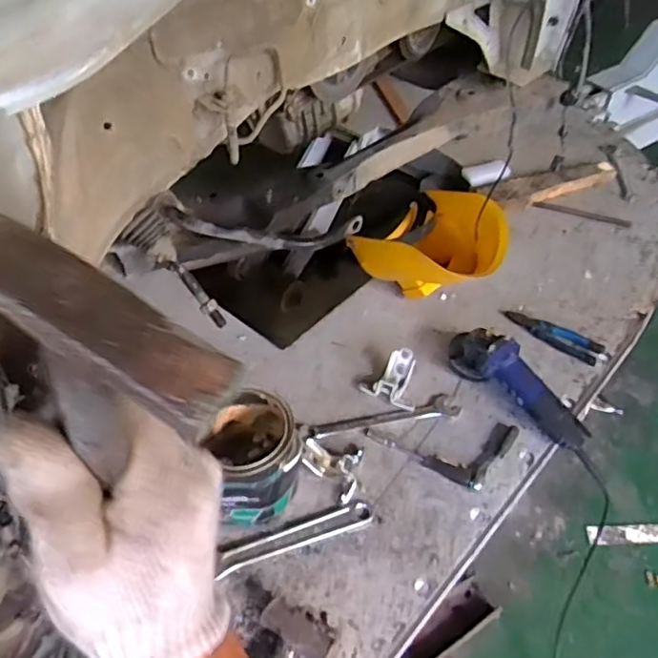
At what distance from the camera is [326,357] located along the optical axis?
4.009 ft

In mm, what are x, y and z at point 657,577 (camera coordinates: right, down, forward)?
(800, 605, 1496)

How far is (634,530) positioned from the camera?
1598 millimetres

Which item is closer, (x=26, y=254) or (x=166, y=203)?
(x=26, y=254)

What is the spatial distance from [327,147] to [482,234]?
88.4 cm

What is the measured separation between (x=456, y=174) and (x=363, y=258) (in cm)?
69.0

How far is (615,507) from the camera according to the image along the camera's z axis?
1632mm

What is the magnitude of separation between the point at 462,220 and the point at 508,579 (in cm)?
84.0

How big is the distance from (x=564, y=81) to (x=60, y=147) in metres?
0.902

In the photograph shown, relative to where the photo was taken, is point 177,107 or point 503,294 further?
point 503,294

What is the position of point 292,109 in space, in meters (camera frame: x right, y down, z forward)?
(-0.060, -0.358, 1.000)

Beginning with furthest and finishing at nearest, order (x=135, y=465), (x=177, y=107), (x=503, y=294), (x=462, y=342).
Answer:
(x=503, y=294) > (x=462, y=342) > (x=177, y=107) > (x=135, y=465)

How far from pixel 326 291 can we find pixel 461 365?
0.769 meters

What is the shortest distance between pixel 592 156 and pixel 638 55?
0.687 m

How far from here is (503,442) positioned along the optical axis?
1075 mm

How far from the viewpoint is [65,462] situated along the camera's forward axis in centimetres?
22.5

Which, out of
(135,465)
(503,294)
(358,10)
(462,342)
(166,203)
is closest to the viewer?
(135,465)

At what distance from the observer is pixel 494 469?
103.9 cm

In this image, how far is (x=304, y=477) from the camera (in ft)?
3.396

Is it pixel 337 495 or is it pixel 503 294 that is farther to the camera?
pixel 503 294

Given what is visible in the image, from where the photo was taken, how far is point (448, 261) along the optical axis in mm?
1303

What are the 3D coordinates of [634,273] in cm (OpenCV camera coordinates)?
(72.4, -13.2, 145.5)

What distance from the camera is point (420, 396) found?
3.784 feet
